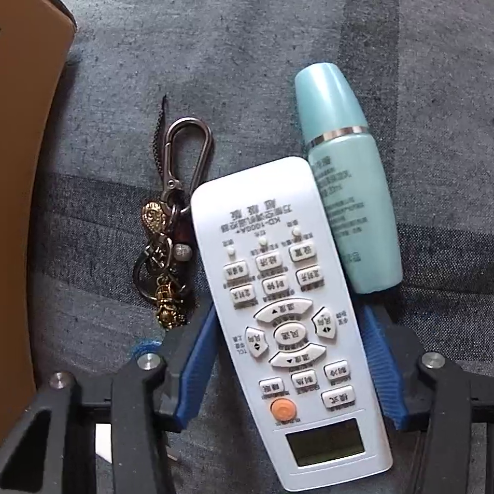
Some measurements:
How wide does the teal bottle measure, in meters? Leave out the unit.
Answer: 0.024
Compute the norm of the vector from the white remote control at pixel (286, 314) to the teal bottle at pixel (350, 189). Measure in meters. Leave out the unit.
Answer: 0.046
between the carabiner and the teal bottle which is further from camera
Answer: carabiner
